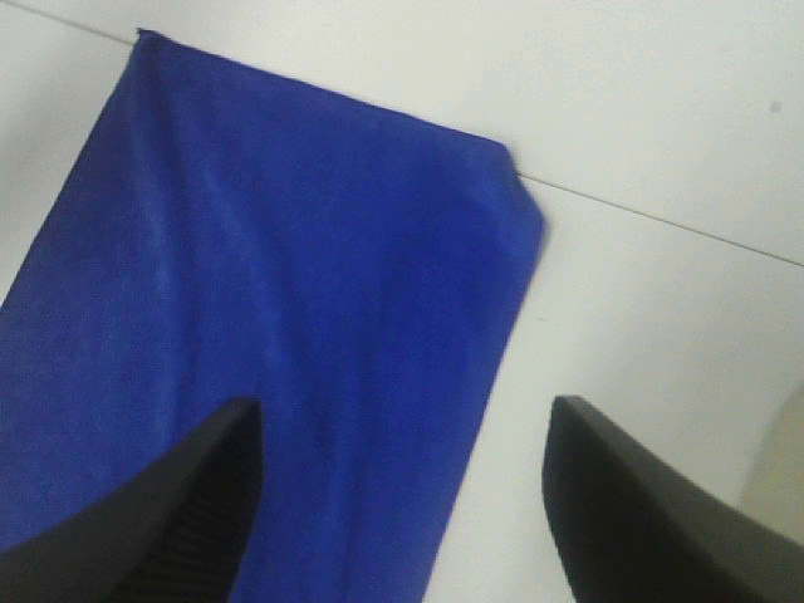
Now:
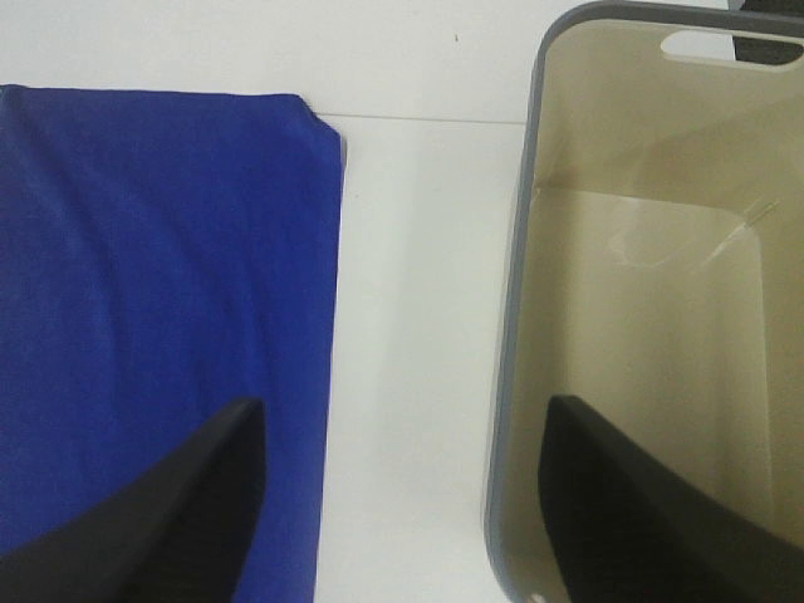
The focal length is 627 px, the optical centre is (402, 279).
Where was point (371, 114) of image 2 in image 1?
[601, 200]
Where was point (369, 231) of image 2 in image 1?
[546, 379]
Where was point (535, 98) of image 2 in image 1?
out of view
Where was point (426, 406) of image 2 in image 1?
out of view
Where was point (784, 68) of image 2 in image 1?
out of view
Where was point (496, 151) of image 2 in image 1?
[783, 314]
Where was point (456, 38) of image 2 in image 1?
[774, 110]
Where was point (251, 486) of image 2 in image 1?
on the gripper
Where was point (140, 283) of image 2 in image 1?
[226, 354]
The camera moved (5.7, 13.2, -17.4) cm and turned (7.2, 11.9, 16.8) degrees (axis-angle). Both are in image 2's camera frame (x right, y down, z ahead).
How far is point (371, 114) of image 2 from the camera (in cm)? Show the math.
In image 1: (601, 200)
Lens distortion: small
Without the rotation = (601, 200) rotated by (-7.2, -11.9, -16.8) degrees = (447, 247)
Disparity in y = 247 - 114 = 133 px
Pixels from centre = 247 - 279 = -32 px
Depth = (focal length × move down - pixels from centre × move ahead) / disparity = (627 × 13.2 - (-32) × (-17.4)) / 133 = (8276.4 - 556.8) / 133 = 7719.6 / 133 = 58.0 cm
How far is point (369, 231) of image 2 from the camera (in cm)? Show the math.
In image 1: (546, 379)
Lens distortion: small
Without the rotation = (546, 379) rotated by (-7.2, -11.9, -16.8) degrees = (451, 429)
Disparity in y = 429 - 231 = 198 px
Pixels from centre = 429 - 279 = 150 px
Depth = (focal length × move down - pixels from centre × move ahead) / disparity = (627 × 13.2 - 150 × (-17.4)) / 198 = (8276.4 - (-2610)) / 198 = 10886.4 / 198 = 55.0 cm
